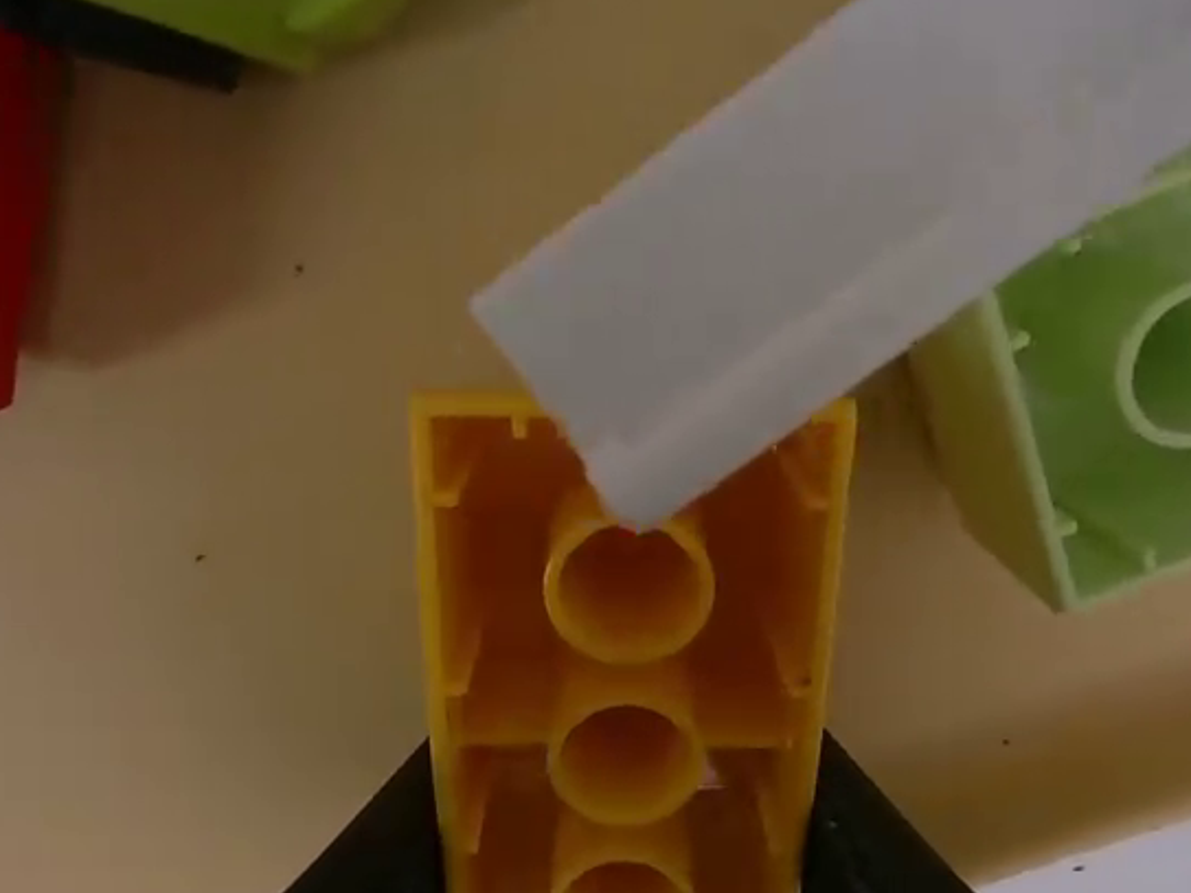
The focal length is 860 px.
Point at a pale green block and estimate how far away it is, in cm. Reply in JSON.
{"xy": [1130, 365], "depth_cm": 6.5}
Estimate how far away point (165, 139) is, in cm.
7.9
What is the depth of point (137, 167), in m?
0.079
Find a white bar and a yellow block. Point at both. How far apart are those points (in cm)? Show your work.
White bar: pixel (865, 229), depth ≈ 4.5 cm
Yellow block: pixel (744, 646), depth ≈ 7.8 cm
Offset in the image plane ≈ 2.9 cm
Depth offset = 7.8 - 4.5 = 3.3 cm
Straight-line distance = √(offset in the image plane² + depth offset²) = √(2.9² + 3.3²) = 4.4 cm
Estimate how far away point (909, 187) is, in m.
0.044
